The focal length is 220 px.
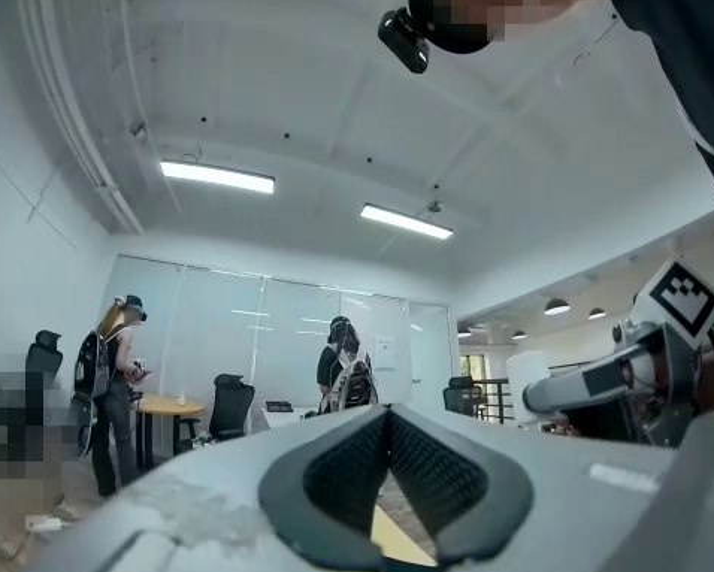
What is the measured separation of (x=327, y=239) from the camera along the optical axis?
129.75 inches

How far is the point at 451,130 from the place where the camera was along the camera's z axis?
2113mm

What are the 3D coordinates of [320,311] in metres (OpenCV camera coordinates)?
(-0.477, 0.329, 2.916)

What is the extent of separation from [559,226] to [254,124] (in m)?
3.786

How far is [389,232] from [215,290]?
2.705m

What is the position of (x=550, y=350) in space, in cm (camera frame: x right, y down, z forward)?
(461.6, 156.2, 420.8)

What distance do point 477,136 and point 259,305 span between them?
3.282m

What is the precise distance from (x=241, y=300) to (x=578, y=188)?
14.218 feet

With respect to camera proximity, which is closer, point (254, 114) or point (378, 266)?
point (254, 114)

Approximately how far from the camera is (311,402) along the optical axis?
2494mm

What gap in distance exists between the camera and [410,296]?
3.473 meters

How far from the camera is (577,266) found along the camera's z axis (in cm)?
185.2

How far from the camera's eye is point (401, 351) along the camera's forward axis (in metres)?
3.111

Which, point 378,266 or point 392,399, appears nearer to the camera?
point 392,399

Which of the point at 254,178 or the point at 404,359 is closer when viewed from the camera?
the point at 254,178

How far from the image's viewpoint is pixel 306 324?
2.798m

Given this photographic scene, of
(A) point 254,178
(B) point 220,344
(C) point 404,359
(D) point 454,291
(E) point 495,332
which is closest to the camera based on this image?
(A) point 254,178

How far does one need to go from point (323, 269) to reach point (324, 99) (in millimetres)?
2061

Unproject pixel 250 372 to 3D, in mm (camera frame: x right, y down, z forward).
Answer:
(-1226, 977, 2385)

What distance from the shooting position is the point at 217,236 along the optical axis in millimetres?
2758

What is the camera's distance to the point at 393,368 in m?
2.983

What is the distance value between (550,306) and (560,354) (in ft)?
6.480

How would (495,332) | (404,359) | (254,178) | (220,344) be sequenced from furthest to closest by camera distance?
(495,332) → (404,359) → (220,344) → (254,178)
